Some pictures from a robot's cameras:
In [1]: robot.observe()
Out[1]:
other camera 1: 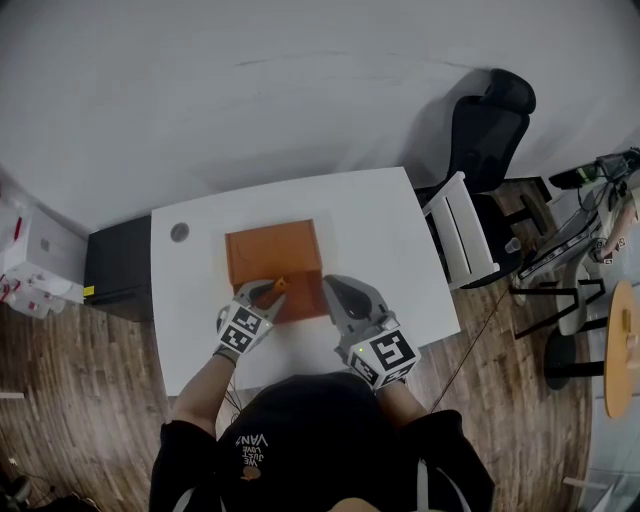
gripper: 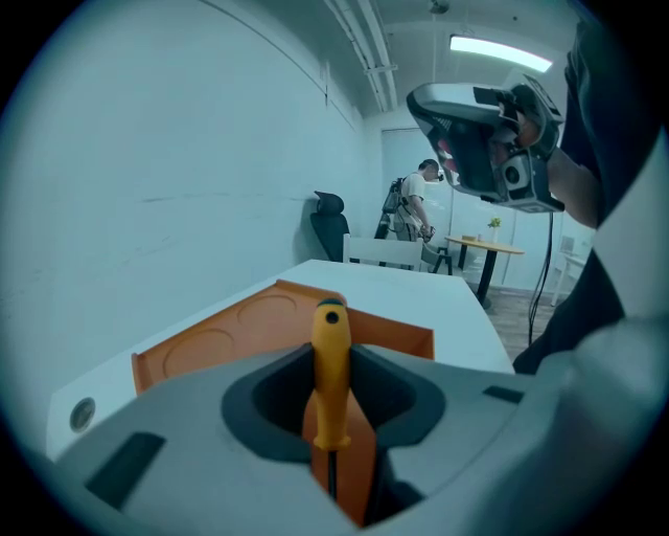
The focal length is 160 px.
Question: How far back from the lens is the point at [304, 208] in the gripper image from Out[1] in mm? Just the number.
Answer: 1026

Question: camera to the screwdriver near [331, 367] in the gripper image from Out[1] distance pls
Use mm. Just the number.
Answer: 91

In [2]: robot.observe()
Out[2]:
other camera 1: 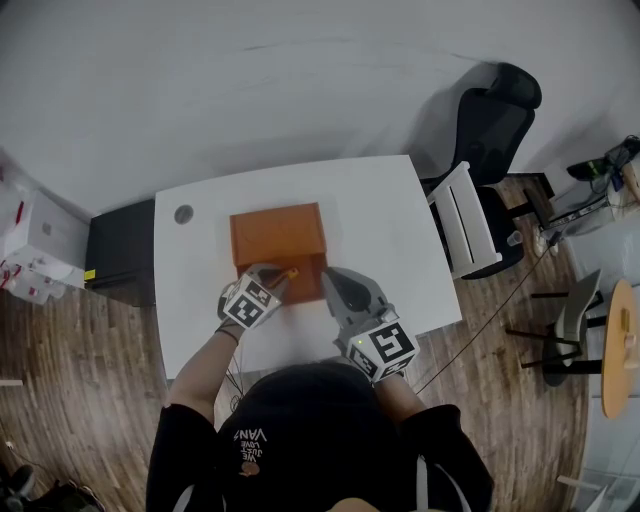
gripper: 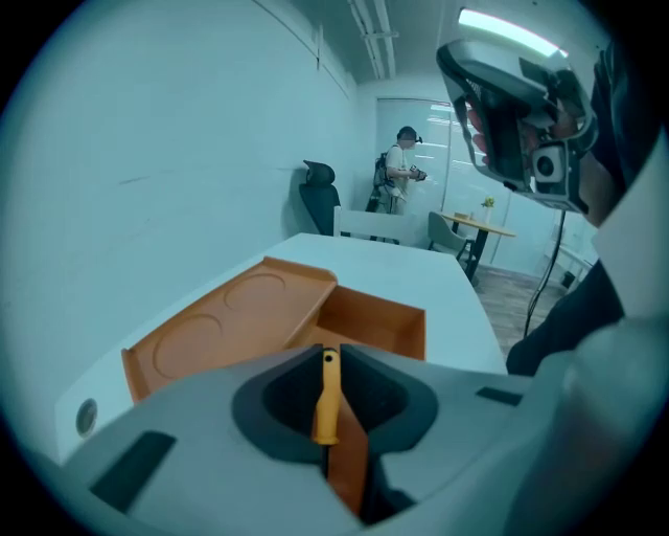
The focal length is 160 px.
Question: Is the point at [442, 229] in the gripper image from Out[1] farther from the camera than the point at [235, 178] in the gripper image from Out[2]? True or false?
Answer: True

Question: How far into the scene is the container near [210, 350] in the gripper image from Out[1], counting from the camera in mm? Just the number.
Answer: 130

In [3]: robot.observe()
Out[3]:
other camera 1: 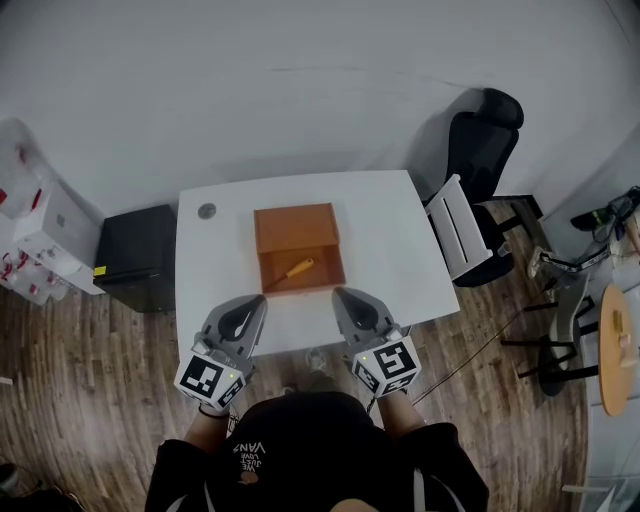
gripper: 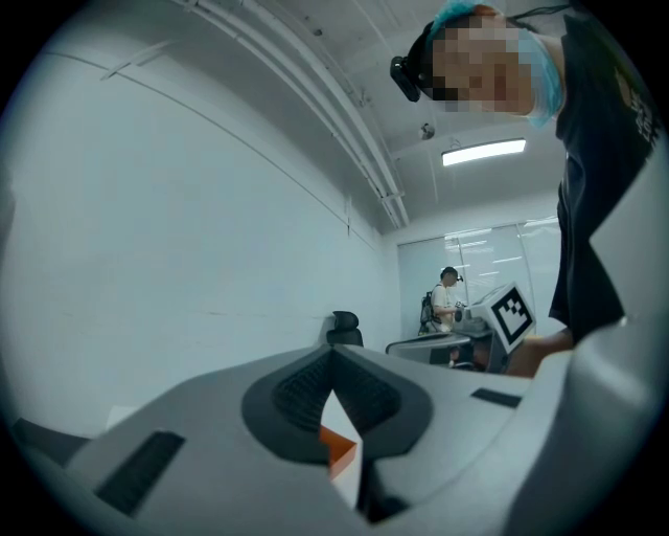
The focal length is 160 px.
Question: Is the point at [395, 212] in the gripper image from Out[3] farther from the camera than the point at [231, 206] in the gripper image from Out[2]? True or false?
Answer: True

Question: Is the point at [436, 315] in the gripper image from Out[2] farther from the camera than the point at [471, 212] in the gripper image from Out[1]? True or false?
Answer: False

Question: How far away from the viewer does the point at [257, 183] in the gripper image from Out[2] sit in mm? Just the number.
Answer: 681

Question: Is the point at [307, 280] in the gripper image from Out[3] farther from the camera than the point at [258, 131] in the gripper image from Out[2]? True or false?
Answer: True

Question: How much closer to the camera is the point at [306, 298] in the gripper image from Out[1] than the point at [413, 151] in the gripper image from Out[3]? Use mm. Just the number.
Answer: 1904

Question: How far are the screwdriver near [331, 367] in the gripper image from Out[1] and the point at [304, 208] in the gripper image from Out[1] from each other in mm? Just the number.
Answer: 1060

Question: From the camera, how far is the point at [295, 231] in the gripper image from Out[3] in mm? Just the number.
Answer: 1160

